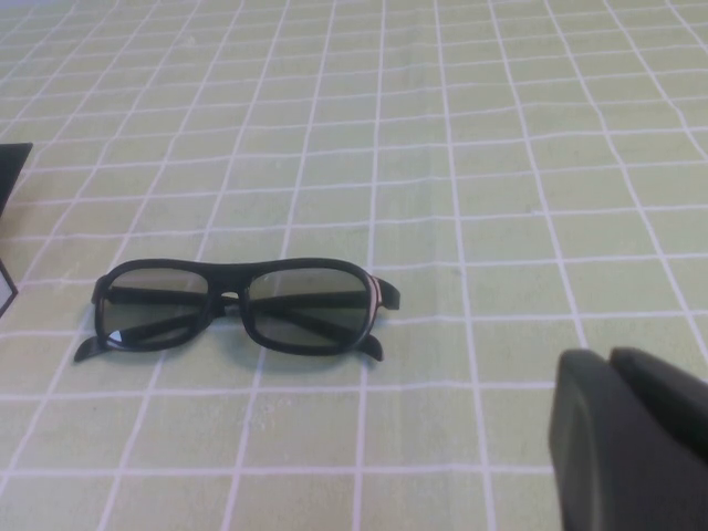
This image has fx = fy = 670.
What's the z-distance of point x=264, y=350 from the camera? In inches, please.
12.8 inches.
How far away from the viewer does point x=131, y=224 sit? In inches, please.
16.5 inches.
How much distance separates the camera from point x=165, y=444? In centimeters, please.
28.9 centimeters.
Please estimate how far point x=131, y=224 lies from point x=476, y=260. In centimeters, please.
21.4 centimeters.
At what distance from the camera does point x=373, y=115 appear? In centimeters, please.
48.6 centimeters.
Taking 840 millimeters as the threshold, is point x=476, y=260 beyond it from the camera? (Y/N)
N.
